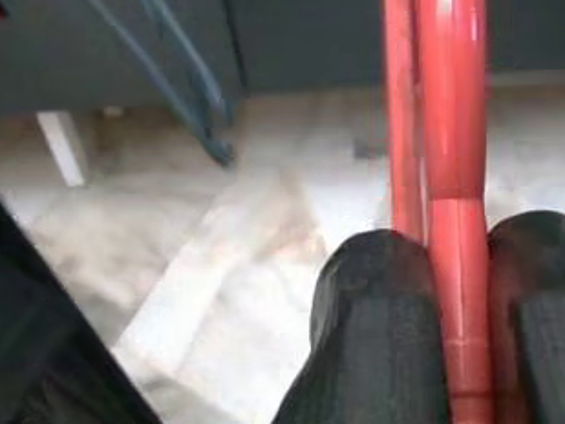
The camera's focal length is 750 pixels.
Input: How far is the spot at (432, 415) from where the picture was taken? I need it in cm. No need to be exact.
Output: 6 cm
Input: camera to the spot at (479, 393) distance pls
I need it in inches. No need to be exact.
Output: 3 in
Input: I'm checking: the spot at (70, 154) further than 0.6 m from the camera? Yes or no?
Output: Yes
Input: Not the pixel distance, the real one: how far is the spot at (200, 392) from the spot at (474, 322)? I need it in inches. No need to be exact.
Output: 40 in
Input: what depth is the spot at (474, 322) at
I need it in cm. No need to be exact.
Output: 8 cm
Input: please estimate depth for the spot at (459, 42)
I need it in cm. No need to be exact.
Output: 9 cm
